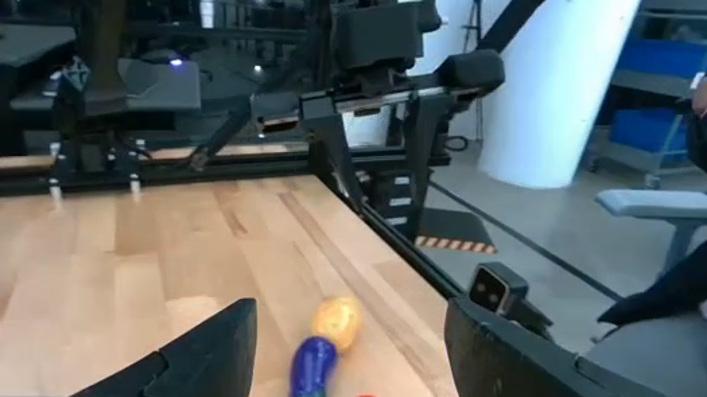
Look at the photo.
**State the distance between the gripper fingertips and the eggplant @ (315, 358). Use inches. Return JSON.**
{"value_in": 9.4}

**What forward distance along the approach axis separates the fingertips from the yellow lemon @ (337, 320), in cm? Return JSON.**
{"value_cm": 23.5}

